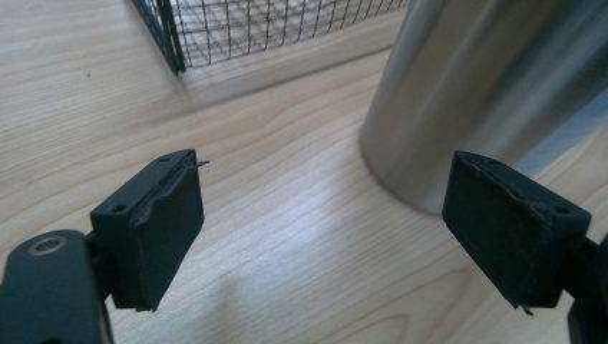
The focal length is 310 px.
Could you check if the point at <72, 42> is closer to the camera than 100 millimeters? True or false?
false
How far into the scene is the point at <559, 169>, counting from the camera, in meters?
0.19
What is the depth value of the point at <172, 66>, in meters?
0.19
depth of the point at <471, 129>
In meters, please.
0.11
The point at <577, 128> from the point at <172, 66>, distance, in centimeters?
20
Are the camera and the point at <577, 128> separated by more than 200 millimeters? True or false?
false
